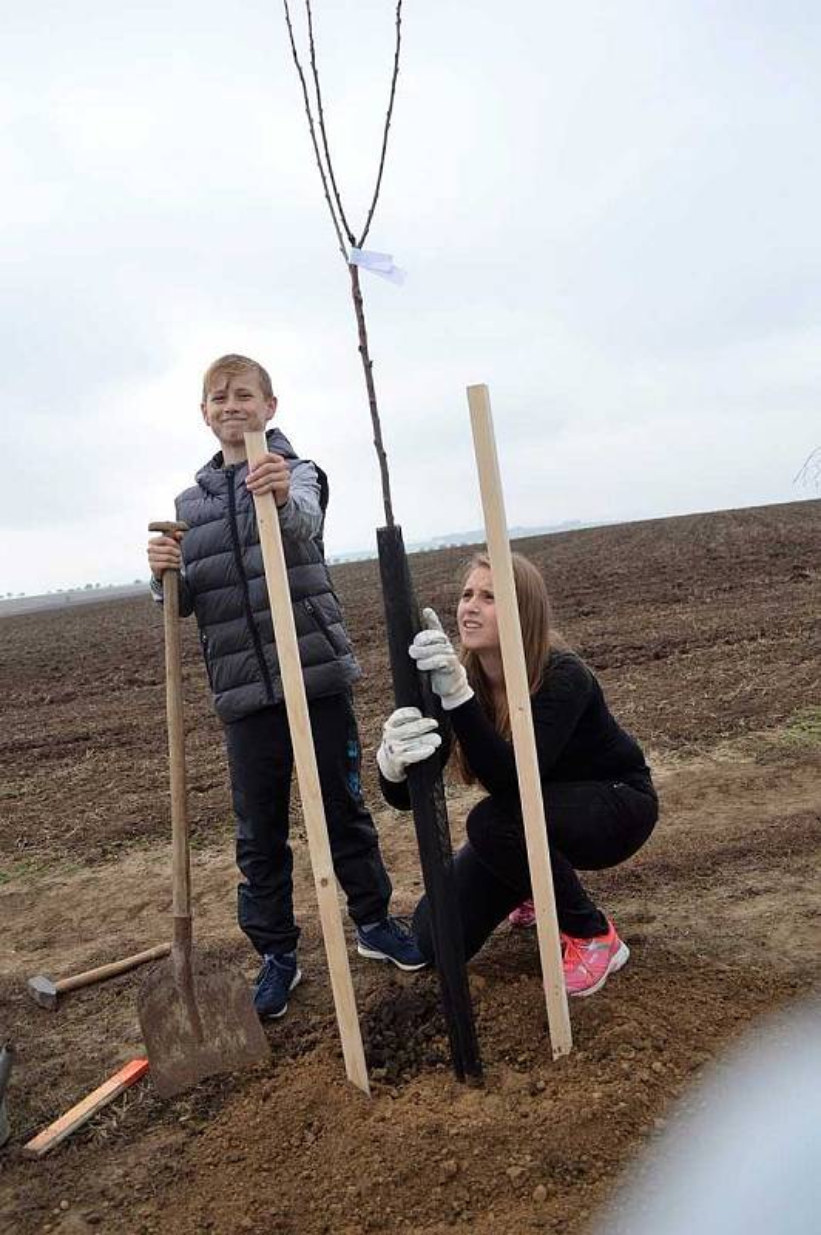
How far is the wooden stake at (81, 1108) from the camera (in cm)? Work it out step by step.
Endpoints: (28, 1155), (147, 1061)
True span ≈ 45.9 cm
Span in pixels = √((147 - 28)² + (1155 - 1061)²) = 152 px
Focal length ≈ 940 px
Distance from the camera = focal length · true span / span in pixels = 940 · 45.9 / 152 = 283.9 cm
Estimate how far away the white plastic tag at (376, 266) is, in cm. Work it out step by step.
Endpoints: (349, 252), (404, 276)
True span ≈ 15.3 cm
Span in pixels = √((404 - 349)² + (276 - 252)²) = 60 px
Distance from the camera = focal length · true span / span in pixels = 940 · 15.3 / 60 = 239.7 cm
